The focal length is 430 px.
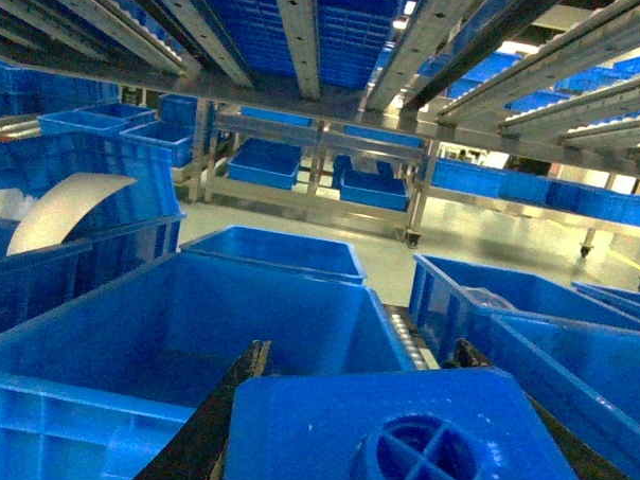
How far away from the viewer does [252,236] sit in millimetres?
1070

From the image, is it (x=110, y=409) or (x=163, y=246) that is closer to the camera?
(x=110, y=409)

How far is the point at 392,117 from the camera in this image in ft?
3.135

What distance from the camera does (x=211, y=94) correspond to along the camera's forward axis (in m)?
0.949

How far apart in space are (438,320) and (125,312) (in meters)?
0.590

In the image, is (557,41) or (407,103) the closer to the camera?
(557,41)

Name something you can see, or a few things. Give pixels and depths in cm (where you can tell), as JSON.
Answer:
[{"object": "empty blue container", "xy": [82, 381]}, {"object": "curved white sheet", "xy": [63, 208], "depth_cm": 61.7}]

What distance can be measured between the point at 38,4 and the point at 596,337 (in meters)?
0.998

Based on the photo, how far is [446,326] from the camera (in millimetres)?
793

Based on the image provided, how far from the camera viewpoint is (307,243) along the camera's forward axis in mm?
1062

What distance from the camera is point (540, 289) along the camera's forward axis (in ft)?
3.475

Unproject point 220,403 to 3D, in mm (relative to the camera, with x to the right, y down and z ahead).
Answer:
(-15, 25, 64)

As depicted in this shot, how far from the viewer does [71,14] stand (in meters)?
0.708

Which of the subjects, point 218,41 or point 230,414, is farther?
point 218,41

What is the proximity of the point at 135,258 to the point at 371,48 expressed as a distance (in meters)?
0.587

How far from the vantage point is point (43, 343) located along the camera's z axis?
0.336 meters

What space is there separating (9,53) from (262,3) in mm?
721

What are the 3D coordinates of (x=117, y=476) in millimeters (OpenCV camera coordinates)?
(-116, 135, 239)
